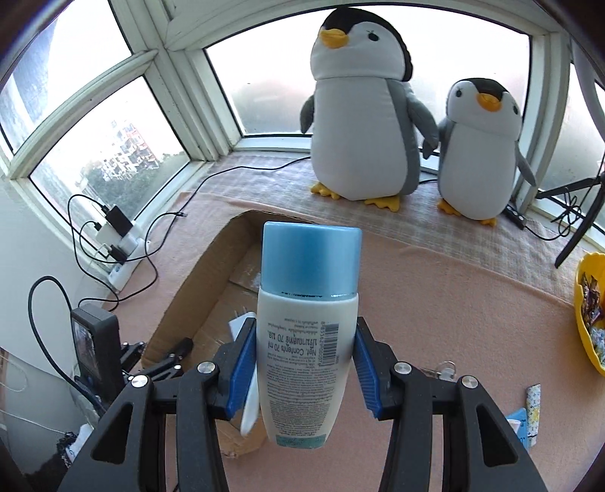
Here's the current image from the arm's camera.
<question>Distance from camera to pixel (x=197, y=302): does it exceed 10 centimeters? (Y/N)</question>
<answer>Y.</answer>
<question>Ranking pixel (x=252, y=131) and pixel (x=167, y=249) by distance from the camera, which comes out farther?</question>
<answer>Pixel (x=252, y=131).</answer>
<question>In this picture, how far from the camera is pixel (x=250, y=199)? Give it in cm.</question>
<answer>Around 43.2 centimeters.</answer>
